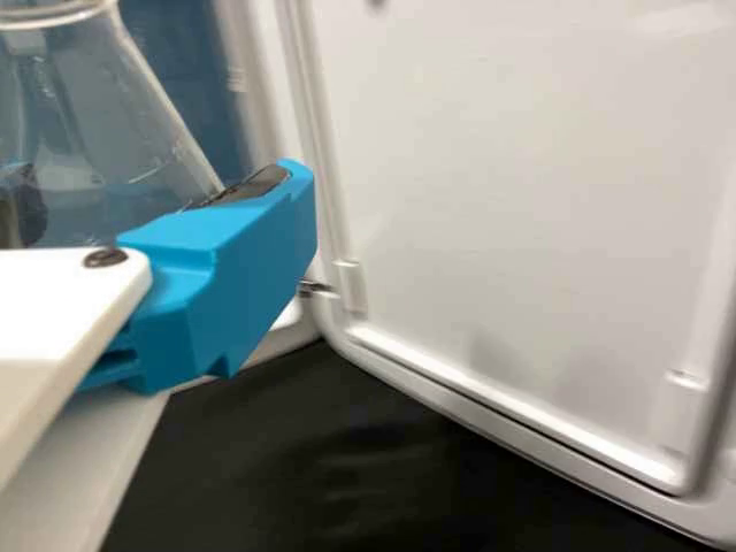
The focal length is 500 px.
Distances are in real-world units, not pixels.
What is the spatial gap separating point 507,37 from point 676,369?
0.444ft

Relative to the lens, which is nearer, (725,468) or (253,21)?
(725,468)

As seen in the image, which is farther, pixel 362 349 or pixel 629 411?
pixel 362 349

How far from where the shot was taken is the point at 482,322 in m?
0.25

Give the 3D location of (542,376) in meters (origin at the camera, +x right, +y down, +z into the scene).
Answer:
(0.083, 0.046, 0.234)

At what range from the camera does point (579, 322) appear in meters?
0.21

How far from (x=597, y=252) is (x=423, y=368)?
0.420 ft

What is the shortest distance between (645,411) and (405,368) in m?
0.14

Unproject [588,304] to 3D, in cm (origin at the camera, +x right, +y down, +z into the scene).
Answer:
(9.0, 1.1, 20.1)

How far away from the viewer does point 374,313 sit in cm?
31.1

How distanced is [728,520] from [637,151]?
0.14m

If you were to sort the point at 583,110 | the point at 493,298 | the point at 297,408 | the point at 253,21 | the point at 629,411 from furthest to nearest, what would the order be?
the point at 297,408
the point at 253,21
the point at 493,298
the point at 629,411
the point at 583,110

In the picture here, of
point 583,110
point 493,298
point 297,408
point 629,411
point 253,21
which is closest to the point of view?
point 583,110

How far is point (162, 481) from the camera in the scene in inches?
11.50

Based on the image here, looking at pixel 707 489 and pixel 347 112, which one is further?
pixel 347 112

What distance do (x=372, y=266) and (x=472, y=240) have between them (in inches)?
3.05

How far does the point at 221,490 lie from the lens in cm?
28.0

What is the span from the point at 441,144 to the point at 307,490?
0.628ft

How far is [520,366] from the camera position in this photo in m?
0.24

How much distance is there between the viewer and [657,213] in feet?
0.55

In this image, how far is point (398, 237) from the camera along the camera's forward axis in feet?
0.87

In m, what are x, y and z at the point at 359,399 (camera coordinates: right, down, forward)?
(-0.003, 0.079, 0.322)

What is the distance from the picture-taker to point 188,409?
340 millimetres
